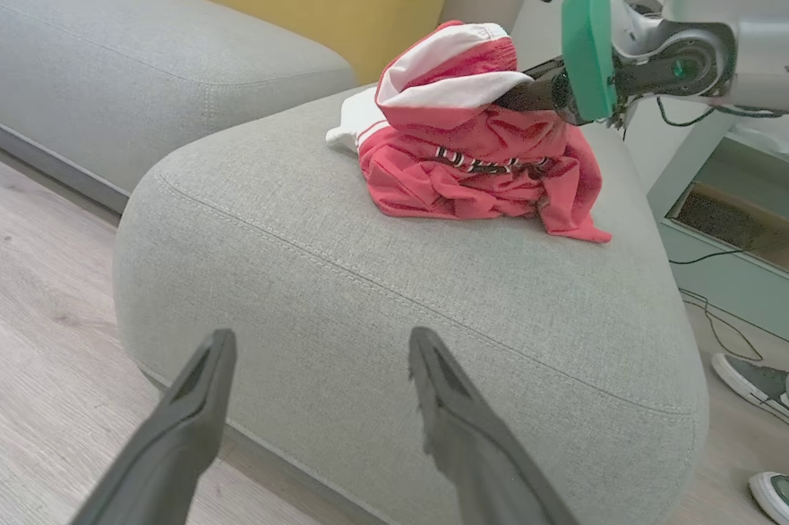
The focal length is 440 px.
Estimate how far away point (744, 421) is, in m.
0.88
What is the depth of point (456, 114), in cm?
34.4
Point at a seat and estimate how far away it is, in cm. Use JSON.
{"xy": [391, 320], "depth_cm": 33.8}
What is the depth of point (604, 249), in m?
0.42
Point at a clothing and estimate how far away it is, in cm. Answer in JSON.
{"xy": [471, 141], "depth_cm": 36.1}
